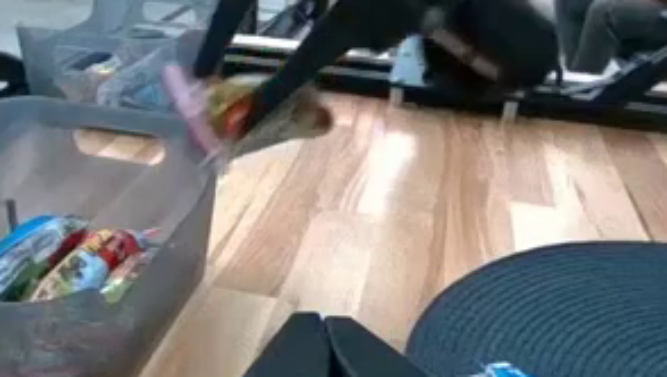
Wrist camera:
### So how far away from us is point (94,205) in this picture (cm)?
43.1 centimetres

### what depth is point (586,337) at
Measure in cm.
39.2 centimetres

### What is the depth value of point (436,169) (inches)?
23.3 inches

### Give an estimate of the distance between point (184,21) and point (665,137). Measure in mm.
469 millimetres

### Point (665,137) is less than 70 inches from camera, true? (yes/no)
yes

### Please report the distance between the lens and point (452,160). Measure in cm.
61.5 centimetres

